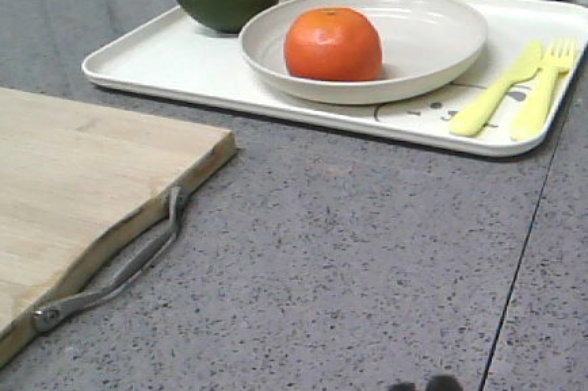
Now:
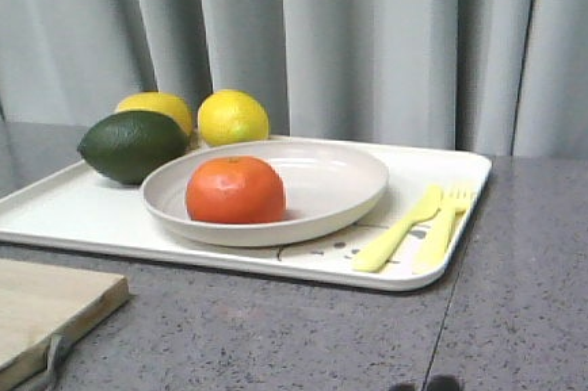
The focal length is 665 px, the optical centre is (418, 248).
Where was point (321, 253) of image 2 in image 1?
[418, 113]
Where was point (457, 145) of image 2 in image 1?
out of view
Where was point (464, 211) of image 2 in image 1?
[566, 72]
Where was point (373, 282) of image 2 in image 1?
[470, 146]
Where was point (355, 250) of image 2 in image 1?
[452, 112]
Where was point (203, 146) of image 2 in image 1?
out of view
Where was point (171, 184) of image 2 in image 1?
[267, 34]
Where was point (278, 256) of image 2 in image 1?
[375, 115]
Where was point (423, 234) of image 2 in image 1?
[522, 96]
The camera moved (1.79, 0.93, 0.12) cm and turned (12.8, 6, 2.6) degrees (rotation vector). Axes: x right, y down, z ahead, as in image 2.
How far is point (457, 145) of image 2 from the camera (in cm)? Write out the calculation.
Same point in image 1: out of view, so can't triangulate
Depth: about 74.8 cm
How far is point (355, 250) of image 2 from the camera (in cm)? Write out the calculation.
Same point in image 1: (452, 112)
Lens distortion: small
Corrected for the turn = (452, 112) rotated by (-12.8, -6, -2.6) degrees = (379, 263)
Parallax in x = 379 - 355 = 24 px
Pixels from centre = 379 - 418 = -39 px
Depth = (focal length * move right - pixels from centre * move ahead) / parallax = (665 * 1.79 - (-39) * 0.12) / 24 = (1190.35 - (-4.68)) / 24 = 1195.03 / 24 = 49.8 cm
